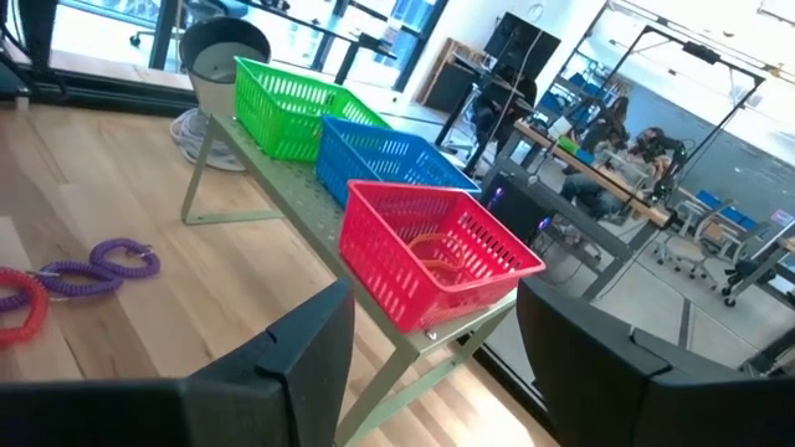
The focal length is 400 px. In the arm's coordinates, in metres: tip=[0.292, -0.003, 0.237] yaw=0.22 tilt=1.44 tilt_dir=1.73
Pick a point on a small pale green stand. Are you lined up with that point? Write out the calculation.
Small pale green stand: at (311, 236)
Where the gripper would land, going straight down: below the picture
Offset right in the picture: about -0.039 m
Offset up in the picture: about 0.196 m
Picture right, in the arm's axes = (cos(yaw), sin(yaw)) = (cos(0.22), sin(0.22)) = (0.976, 0.218)
Picture up, in the arm's axes = (-sin(yaw), cos(yaw)) = (-0.218, 0.976)
Move = offset right * picture right + offset up * picture up = -0.039 * (0.976, 0.218) + 0.196 * (-0.218, 0.976) = (-0.081, 0.183) m
Goal = tip + move = (0.292, -0.003) + (-0.081, 0.183) = (0.211, 0.180) m
Length of the move = sqrt((-0.081)^2 + 0.183^2) = 0.200 m
Lined up (within 0.02 m)? 0.200 >= 0.02, so no
